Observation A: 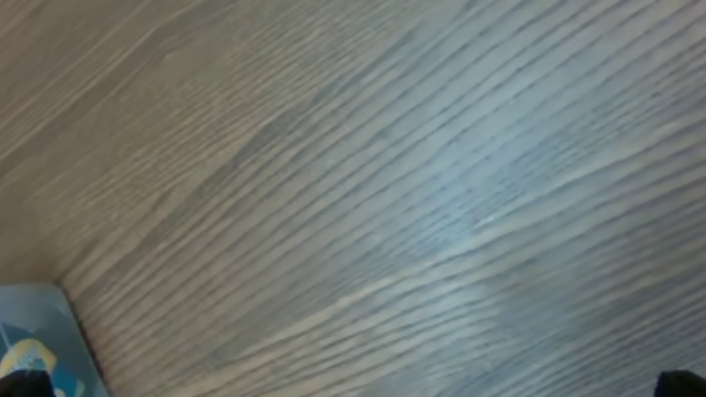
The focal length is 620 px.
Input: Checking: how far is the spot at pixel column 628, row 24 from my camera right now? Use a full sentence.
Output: From the viewpoint of this photo, the spot at pixel column 628, row 24 is 33.5 cm away.
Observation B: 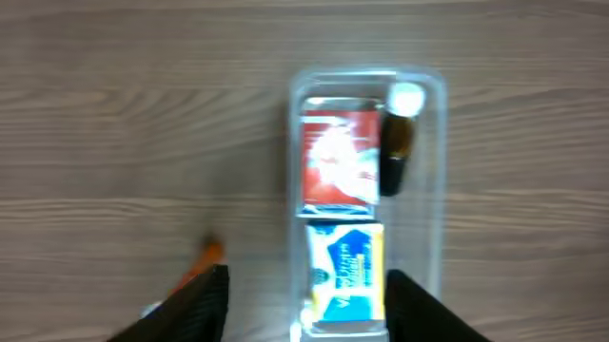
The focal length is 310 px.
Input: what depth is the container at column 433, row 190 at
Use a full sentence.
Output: The camera's distance to the container at column 433, row 190 comes out to 37.0 cm.
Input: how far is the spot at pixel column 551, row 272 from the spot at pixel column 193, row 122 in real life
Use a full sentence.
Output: The spot at pixel column 193, row 122 and the spot at pixel column 551, row 272 sit about 47.7 cm from each other.
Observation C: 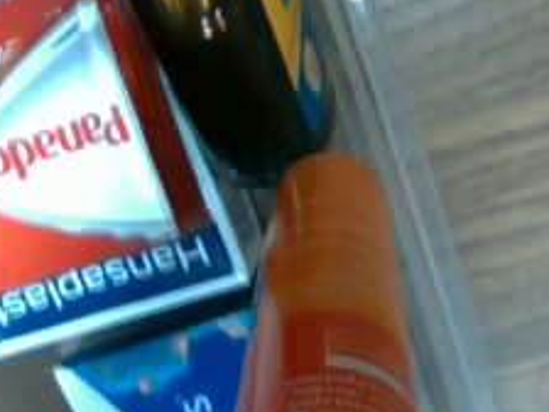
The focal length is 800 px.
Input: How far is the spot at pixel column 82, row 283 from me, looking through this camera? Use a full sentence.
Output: The distance between the lens and the spot at pixel column 82, row 283 is 21.4 cm.
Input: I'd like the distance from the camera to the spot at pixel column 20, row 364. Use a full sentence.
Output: The camera's distance to the spot at pixel column 20, row 364 comes out to 26.9 cm.
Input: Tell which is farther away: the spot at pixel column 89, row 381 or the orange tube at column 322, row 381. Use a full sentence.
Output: In terms of distance to the camera, between the spot at pixel column 89, row 381 and the orange tube at column 322, row 381 the larger belongs to the spot at pixel column 89, row 381.
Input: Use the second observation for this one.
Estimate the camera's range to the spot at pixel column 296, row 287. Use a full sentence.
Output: The spot at pixel column 296, row 287 has a depth from the camera of 37.8 cm.
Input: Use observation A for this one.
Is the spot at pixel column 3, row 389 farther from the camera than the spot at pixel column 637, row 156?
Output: No.
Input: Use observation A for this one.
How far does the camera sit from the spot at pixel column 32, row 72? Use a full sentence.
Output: The depth of the spot at pixel column 32, row 72 is 46.0 cm.
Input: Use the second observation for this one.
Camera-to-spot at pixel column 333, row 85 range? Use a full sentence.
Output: The spot at pixel column 333, row 85 is at a depth of 35.2 cm.
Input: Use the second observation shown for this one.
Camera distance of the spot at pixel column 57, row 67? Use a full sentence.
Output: From the look of it, the spot at pixel column 57, row 67 is 34.1 cm from the camera.
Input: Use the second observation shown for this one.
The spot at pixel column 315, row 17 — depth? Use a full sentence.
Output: The spot at pixel column 315, row 17 lies at roughly 34.3 cm from the camera.
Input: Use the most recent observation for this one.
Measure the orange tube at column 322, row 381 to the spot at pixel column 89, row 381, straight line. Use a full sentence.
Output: The spot at pixel column 89, row 381 lies at a distance from the orange tube at column 322, row 381 of about 14.8 cm.
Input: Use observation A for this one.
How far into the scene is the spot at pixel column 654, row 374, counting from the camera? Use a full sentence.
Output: The estimated depth of the spot at pixel column 654, row 374 from the camera is 33.3 cm.
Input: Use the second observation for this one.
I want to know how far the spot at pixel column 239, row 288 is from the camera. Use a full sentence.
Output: The depth of the spot at pixel column 239, row 288 is 37.6 cm.
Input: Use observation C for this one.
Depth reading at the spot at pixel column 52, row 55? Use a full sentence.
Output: Looking through the camera, the spot at pixel column 52, row 55 is about 17.5 cm away.
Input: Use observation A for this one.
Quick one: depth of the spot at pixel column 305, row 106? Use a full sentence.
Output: The estimated depth of the spot at pixel column 305, row 106 from the camera is 39.2 cm.
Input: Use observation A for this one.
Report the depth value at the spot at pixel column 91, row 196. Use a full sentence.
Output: The spot at pixel column 91, row 196 lies at roughly 44.3 cm from the camera.
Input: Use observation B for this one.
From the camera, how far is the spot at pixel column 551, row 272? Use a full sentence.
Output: The depth at the spot at pixel column 551, row 272 is 38.6 cm.
